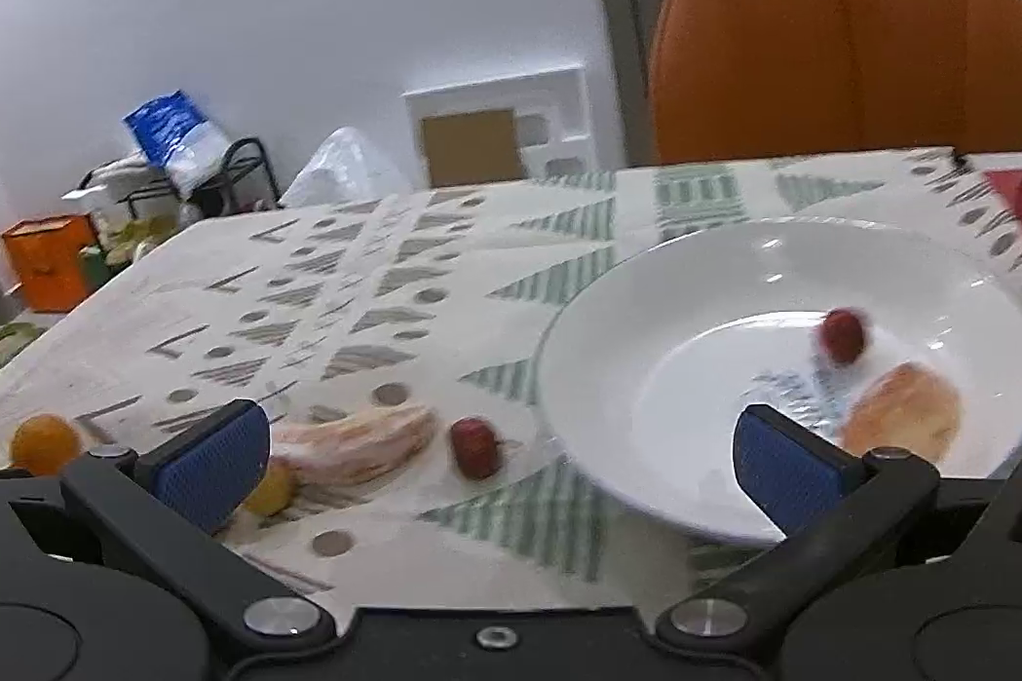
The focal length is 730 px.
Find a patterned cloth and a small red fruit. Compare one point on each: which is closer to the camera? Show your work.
Patterned cloth: at (332, 313), depth ≈ 44.1 cm
Small red fruit: at (473, 440), depth ≈ 28.6 cm
Depths: 28.6 < 44.1
Closer to the camera: small red fruit
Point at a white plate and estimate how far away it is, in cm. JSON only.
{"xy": [700, 326], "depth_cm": 33.5}
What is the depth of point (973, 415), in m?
0.229
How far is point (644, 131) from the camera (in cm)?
175.5
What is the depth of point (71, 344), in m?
0.474
